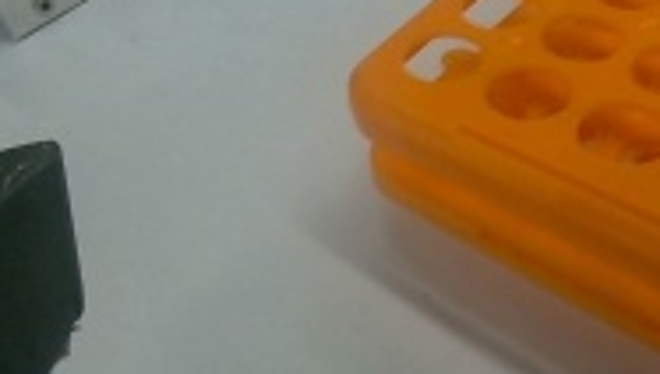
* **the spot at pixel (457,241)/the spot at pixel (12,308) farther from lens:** spot at pixel (457,241)
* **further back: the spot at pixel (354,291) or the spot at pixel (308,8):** spot at pixel (308,8)
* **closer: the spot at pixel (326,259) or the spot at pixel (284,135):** spot at pixel (326,259)
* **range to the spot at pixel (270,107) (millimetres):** 247
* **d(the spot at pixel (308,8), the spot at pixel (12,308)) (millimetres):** 218
